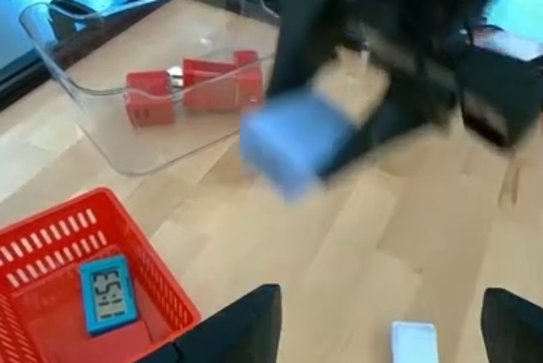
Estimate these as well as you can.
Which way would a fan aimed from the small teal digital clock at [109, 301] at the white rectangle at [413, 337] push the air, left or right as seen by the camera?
right
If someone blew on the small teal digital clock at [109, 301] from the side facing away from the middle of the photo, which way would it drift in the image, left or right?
right
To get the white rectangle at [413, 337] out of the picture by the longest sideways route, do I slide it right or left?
left
